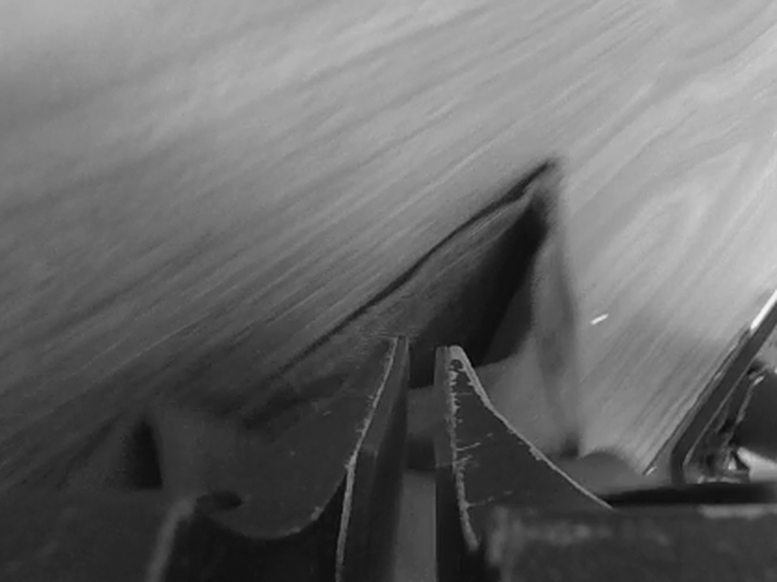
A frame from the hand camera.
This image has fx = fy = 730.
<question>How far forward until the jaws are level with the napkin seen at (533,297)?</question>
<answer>58 mm</answer>
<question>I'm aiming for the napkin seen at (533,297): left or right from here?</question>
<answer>Right</answer>
